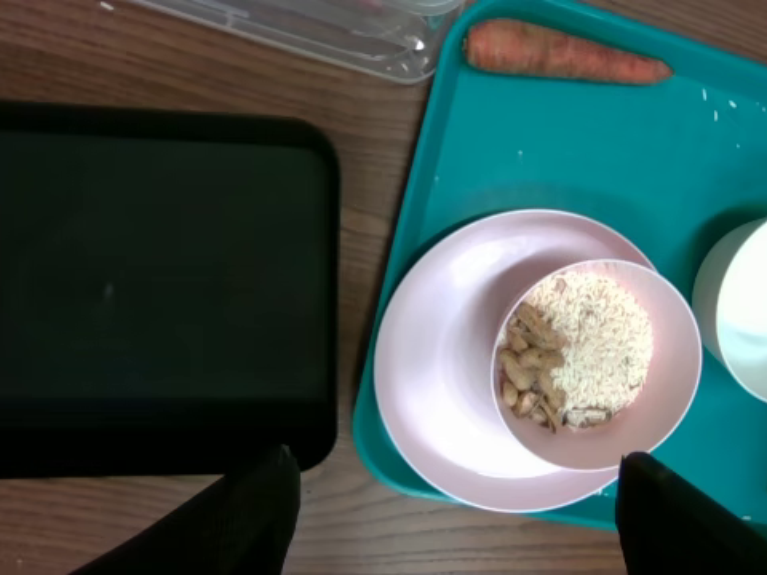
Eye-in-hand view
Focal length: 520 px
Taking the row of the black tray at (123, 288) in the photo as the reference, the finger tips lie below it.
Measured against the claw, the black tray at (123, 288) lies left.
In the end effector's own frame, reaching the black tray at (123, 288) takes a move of 190 millimeters left, 55 millimeters down and 191 millimeters forward.
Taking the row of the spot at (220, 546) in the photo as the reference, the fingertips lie above it.
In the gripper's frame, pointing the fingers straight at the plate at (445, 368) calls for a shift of 9 millimeters left and 108 millimeters down.
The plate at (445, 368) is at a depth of 313 millimeters.
